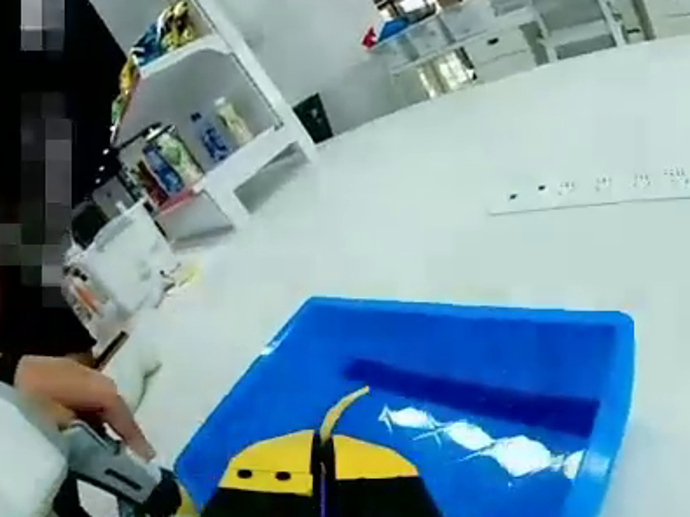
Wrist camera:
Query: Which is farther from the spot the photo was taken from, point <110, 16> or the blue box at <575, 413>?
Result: Point <110, 16> is farther.
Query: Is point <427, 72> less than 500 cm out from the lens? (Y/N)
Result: Y
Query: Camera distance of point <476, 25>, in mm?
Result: About 1860 mm from the camera.
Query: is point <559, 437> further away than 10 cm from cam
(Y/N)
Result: Y
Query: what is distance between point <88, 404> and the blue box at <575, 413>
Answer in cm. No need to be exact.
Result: Roughly 28 cm.
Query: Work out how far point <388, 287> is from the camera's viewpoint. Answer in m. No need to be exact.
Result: Maybe 0.38 m.
